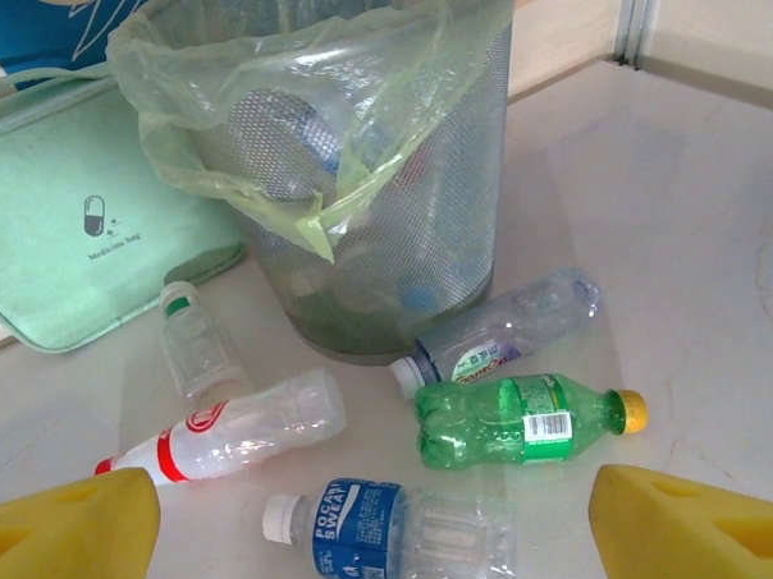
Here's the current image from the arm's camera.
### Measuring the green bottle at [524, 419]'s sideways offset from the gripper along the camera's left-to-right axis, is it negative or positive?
positive

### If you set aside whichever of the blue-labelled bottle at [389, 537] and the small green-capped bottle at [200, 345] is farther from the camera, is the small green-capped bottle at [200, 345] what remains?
no

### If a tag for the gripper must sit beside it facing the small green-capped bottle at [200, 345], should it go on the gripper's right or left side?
left

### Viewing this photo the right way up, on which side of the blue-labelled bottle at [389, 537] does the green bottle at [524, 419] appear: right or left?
right

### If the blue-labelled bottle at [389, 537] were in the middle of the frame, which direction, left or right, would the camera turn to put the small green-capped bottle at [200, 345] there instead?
left

